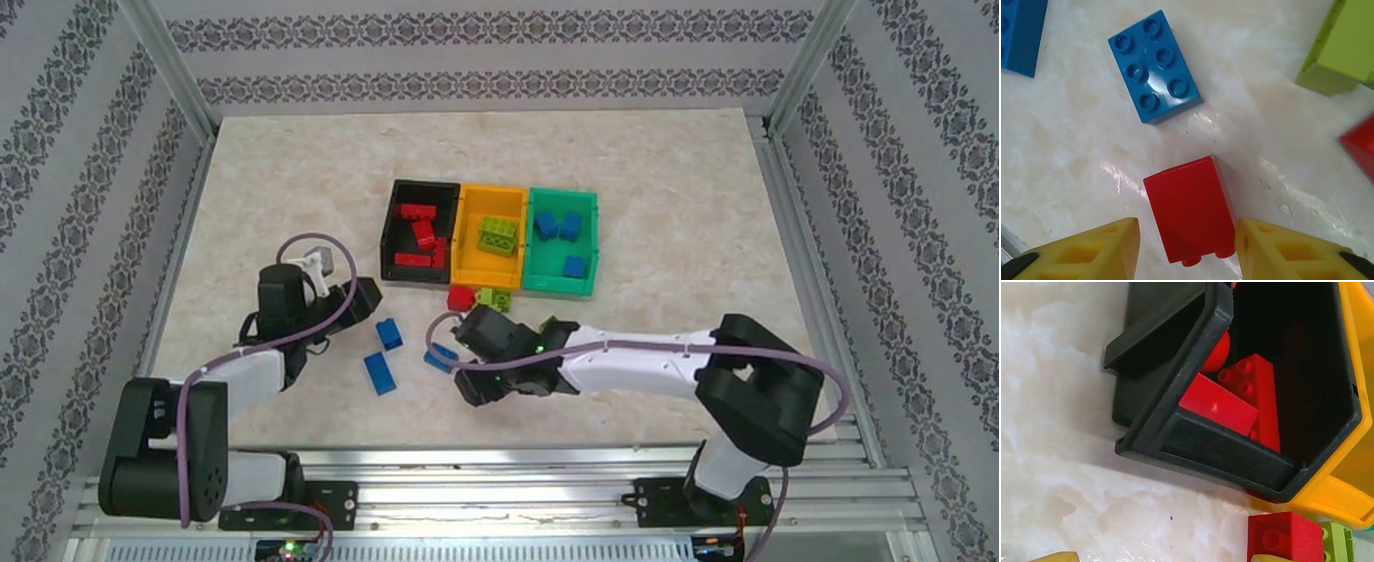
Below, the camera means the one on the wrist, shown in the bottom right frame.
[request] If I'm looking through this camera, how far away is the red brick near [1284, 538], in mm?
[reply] It's about 207 millimetres away.
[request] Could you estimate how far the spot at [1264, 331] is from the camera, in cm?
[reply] About 25.7 centimetres from the camera.
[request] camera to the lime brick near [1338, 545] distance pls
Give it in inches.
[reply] The depth is 9.5 inches.
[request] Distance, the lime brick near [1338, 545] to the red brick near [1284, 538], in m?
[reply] Just about 0.059 metres.
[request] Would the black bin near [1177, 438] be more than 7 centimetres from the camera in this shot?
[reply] Yes
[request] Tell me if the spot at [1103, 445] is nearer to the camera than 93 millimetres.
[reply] No
